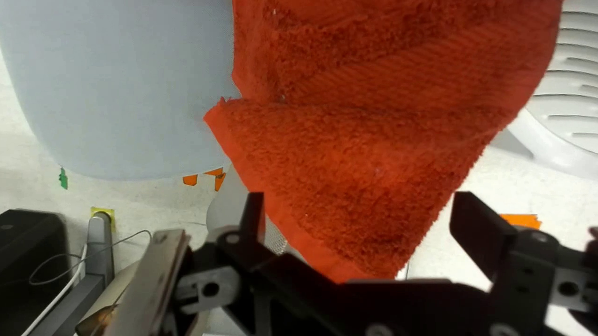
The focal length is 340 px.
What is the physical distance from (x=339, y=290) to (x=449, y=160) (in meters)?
0.108

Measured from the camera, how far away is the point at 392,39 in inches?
6.48

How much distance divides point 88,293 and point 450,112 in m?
1.347

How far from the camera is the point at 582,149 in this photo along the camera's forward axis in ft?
1.589

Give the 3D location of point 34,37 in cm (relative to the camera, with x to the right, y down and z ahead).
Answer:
(-46.5, -23.0, 60.5)

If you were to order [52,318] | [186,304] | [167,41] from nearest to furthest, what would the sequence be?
[186,304] < [167,41] < [52,318]

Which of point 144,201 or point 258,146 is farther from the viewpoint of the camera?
point 144,201

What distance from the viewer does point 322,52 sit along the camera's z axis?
0.182 meters

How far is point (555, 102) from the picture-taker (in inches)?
17.62

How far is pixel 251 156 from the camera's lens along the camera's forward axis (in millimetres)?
203

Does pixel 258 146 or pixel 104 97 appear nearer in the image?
pixel 258 146

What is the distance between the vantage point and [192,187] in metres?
1.194

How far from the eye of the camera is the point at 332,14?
0.585ft

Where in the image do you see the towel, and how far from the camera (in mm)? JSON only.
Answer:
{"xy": [356, 153], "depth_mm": 171}

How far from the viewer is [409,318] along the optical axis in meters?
0.083

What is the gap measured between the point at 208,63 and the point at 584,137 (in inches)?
23.00

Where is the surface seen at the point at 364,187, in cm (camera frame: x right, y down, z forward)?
(3.3, 1.0, 17.6)

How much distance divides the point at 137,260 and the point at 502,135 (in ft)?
4.117
